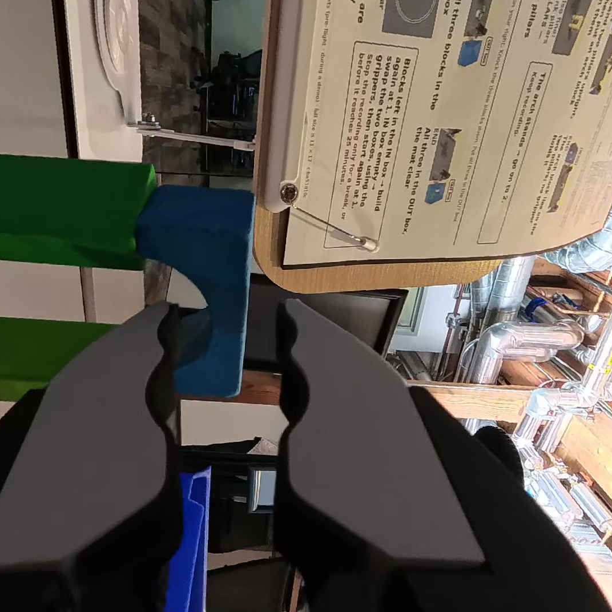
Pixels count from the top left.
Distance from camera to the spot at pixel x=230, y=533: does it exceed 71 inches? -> Yep
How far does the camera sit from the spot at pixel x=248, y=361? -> 38.3 inches
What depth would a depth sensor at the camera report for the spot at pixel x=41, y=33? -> 9.2 inches
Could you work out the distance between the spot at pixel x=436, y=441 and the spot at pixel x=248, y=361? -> 35.7 inches
